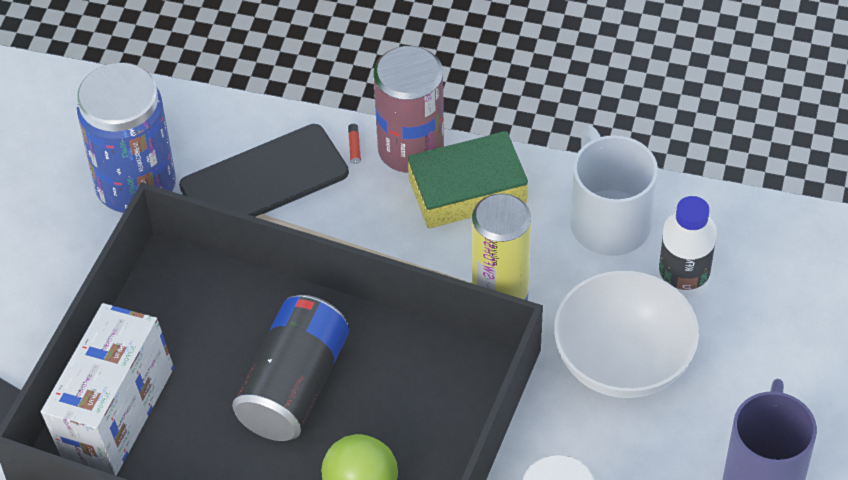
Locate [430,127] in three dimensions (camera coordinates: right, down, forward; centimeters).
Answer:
(0.6, -10.8, 209.0)

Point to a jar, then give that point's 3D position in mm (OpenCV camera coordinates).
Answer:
[124,133], at (-278, -99, 2017)

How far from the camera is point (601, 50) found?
307.4 centimetres

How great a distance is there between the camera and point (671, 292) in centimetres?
199.8

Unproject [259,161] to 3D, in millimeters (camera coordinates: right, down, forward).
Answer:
(-162, -77, 2143)

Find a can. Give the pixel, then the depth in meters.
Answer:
(408, 104), 2.051 meters

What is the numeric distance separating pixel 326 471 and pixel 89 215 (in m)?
0.40

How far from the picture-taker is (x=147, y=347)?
6.357 ft

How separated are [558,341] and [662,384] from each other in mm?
102

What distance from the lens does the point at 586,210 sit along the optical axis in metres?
2.04

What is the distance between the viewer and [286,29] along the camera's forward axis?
3.11 meters

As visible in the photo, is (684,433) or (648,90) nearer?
(684,433)

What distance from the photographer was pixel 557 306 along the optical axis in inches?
80.56

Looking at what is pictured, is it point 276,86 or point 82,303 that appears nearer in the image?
point 82,303

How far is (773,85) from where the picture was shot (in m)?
3.03

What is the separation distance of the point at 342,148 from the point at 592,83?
37.05 inches

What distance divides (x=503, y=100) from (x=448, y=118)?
83 millimetres

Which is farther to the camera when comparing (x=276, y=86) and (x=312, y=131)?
(x=276, y=86)

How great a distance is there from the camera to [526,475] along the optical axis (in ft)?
5.96
